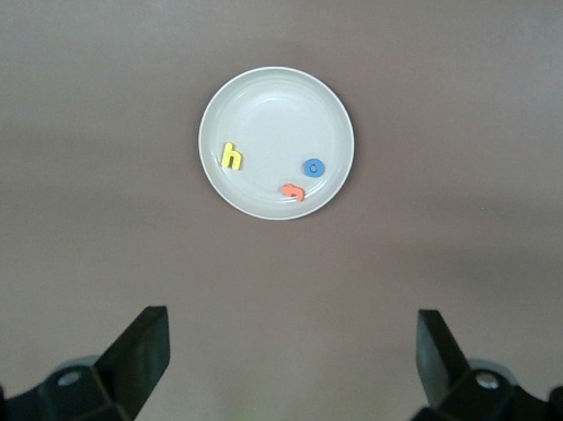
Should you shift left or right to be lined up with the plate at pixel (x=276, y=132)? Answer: For the plate at pixel (x=276, y=132), it's left.
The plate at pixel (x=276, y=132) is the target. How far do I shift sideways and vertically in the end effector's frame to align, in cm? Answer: It's 5 centimeters to the left and 6 centimeters up.
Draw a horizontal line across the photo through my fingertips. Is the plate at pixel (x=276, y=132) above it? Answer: Yes.
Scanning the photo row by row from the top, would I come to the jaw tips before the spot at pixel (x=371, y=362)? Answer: Yes.
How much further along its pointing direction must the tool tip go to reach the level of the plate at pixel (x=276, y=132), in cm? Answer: About 40 centimeters along the axis.
